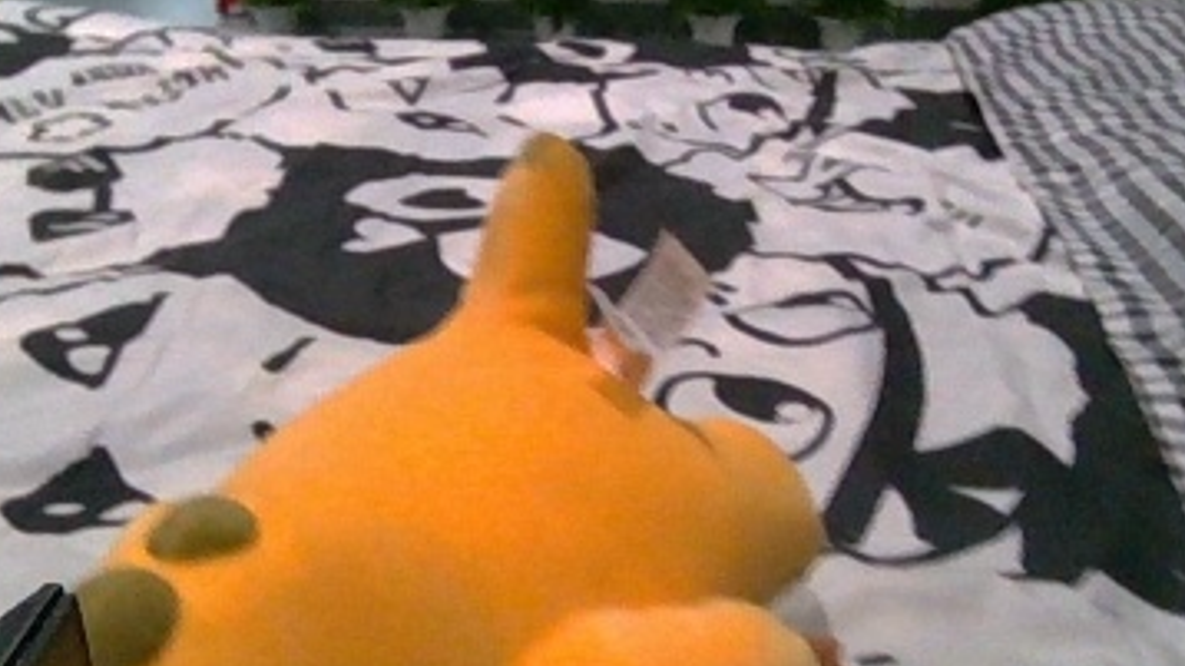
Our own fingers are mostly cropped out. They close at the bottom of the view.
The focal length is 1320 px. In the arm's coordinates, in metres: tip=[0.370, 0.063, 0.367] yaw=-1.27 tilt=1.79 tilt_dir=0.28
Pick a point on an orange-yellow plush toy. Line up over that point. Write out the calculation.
Orange-yellow plush toy: pixel (455, 644)
Going straight down, the gripper lands: below the image
Offset right in the image ≈ -0.025 m
Offset up in the image ≈ 0.141 m
Image right, in the arm's axes = (cos(yaw), sin(yaw)) = (cos(-1.27), sin(-1.27)) = (0.296, -0.955)
Image up, in the arm's axes = (-sin(yaw), cos(yaw)) = (0.955, 0.296)
Move = offset right * image right + offset up * image up = -0.025 * (0.296, -0.955) + 0.141 * (0.955, 0.296) = (0.127, 0.066) m
New position = tip + move = (0.370, 0.063) + (0.127, 0.066) = (0.497, 0.129) m
Length of the move = sqrt(0.127^2 + 0.066^2) = 0.143 m
Lined up before moving (within 0.02 m)? 0.143 >= 0.02, so no
